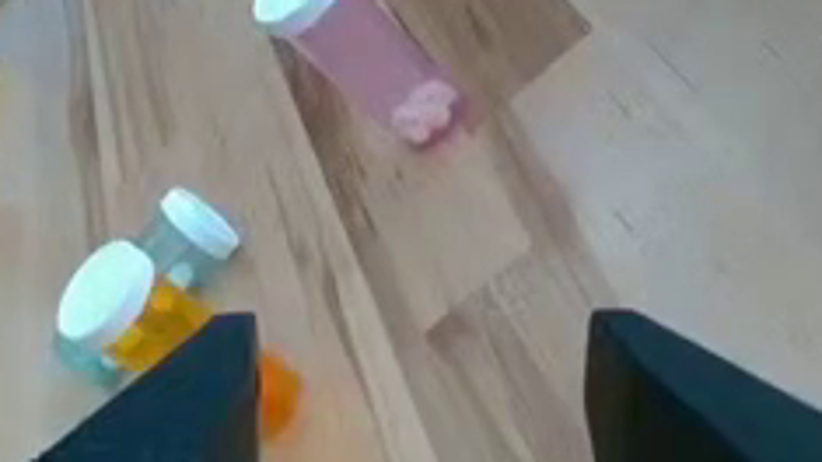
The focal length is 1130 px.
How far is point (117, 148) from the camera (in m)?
0.450
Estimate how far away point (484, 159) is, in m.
0.299
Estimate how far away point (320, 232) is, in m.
0.328
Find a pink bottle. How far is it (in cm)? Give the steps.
Location: (316, 5)
Opposite edges: (334, 82), (390, 15)
Apparent size = √((390 - 334)² + (82 - 15)²) = 87 px
Actual size ≈ 2.3 cm
Distance = focal length × actual size / apparent size = 1130 × 2.3 / 87 = 29.9 cm
